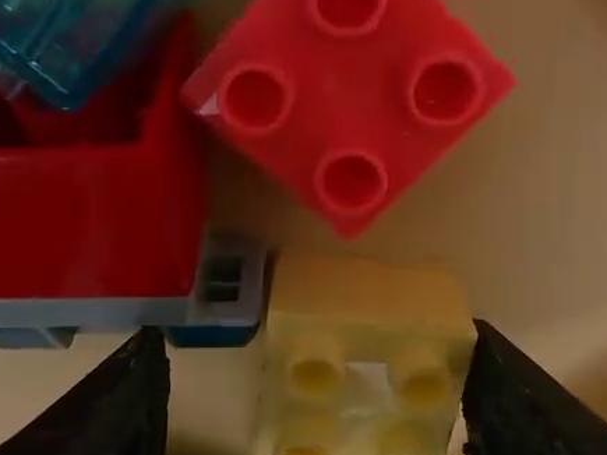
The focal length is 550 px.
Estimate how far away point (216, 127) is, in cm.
7.4
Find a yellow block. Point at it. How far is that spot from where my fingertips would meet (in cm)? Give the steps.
Where the fingertips would meet: at (303, 355), depth ≈ 9.5 cm
Yellow block: at (369, 303), depth ≈ 8.7 cm
Forward = object depth − fingertip depth = 8.7 − 9.5 = -0.8 cm
Right of the fingertips ≈ 1.0 cm
Down from the fingertips ≈ -1.1 cm
Distance = √(forward² + right² + down²) = √((-0.8)² + 1.0² + (-1.1)²) = 1.7 cm
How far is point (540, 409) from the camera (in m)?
0.07
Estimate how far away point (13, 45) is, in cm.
6.3
